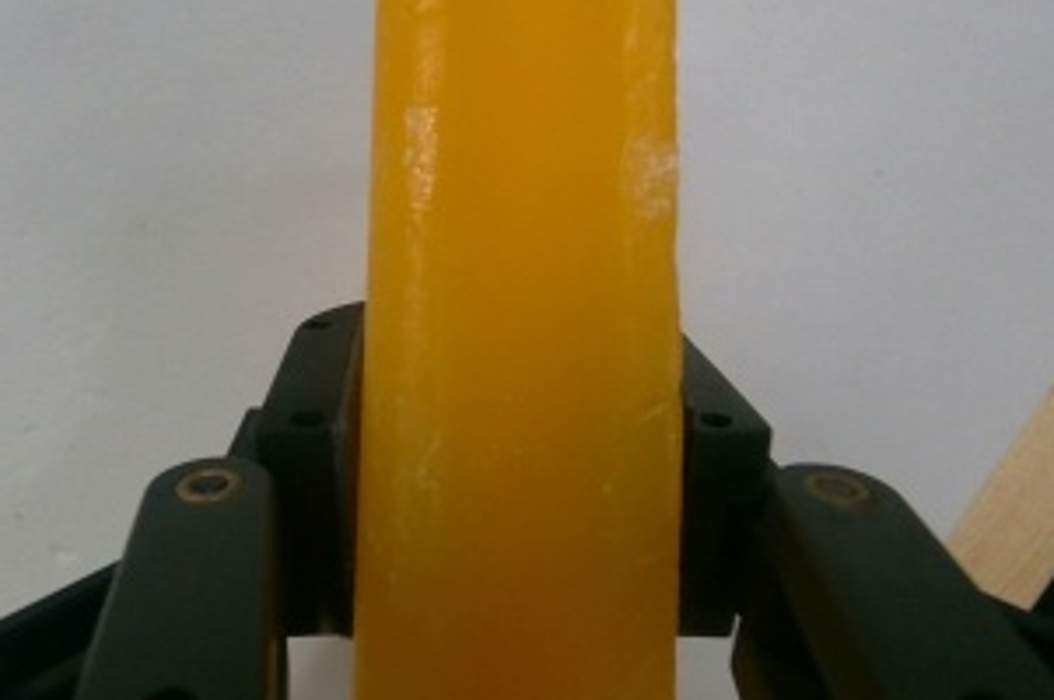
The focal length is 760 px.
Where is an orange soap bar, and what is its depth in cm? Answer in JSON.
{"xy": [516, 610], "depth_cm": 7.2}
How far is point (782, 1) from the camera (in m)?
0.14
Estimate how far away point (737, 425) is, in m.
0.08
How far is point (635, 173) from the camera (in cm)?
7.4
